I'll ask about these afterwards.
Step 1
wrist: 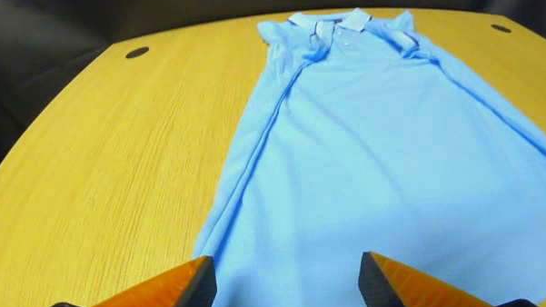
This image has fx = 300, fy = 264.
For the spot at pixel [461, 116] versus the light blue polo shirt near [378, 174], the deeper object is the spot at pixel [461, 116].
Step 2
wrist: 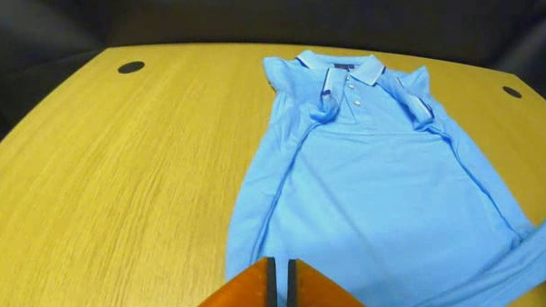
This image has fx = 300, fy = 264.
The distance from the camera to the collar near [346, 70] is 0.45m.
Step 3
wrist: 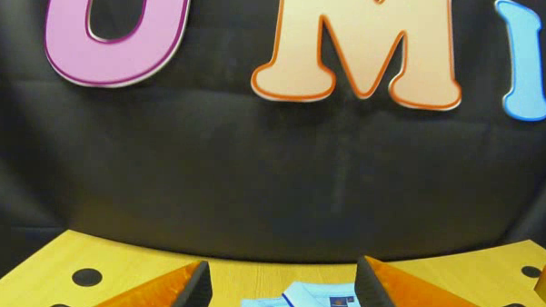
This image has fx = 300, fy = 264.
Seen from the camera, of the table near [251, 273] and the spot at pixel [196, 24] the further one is the table near [251, 273].
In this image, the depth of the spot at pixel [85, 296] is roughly 0.31m.
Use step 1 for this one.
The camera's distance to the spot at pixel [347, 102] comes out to 0.29m.
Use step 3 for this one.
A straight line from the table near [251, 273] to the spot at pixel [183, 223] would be 0.14m long.
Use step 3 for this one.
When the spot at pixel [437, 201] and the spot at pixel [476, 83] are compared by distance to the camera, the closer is the spot at pixel [476, 83].
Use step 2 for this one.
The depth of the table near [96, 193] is 0.25m.
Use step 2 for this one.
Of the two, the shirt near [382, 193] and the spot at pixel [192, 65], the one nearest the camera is the shirt near [382, 193].
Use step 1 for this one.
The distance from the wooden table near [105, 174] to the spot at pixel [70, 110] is 0.22m.
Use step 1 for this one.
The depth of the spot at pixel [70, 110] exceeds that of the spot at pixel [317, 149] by 0.13m.
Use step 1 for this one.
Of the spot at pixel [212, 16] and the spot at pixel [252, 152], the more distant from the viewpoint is the spot at pixel [212, 16].
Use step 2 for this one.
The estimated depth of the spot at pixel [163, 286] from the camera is 0.19m.
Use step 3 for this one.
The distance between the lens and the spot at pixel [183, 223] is 0.44m.
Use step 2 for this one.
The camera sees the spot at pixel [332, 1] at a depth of 0.49m.
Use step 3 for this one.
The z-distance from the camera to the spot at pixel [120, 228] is 0.45m.
